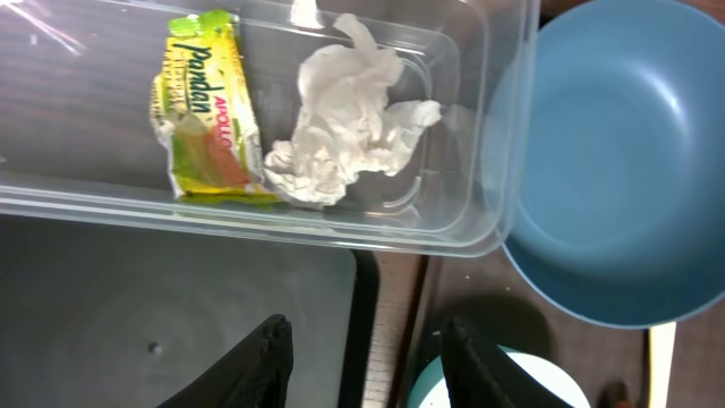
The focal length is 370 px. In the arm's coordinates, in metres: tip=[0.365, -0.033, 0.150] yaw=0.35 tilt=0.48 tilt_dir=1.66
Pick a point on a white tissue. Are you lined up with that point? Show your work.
White tissue: pixel (356, 136)
Where the gripper would land: (333, 254)
Error right in the picture ≈ 0.009 m
Error up in the picture ≈ 0.071 m
Picture right, in the arm's axes = (cos(yaw), sin(yaw)) = (cos(0.35), sin(0.35)) = (0.939, 0.343)
Picture up, in the arm's axes = (-sin(yaw), cos(yaw)) = (-0.343, 0.939)
Move = error right * picture right + error up * picture up = 0.009 * (0.939, 0.343) + 0.071 * (-0.343, 0.939) = (-0.016, 0.070) m
New position = tip + move = (0.365, -0.033) + (-0.016, 0.070) = (0.349, 0.037) m
Distance to move = sqrt((-0.016)^2 + 0.070^2) = 0.072 m
Lined up (within 0.02 m)? 0.072 >= 0.02, so no
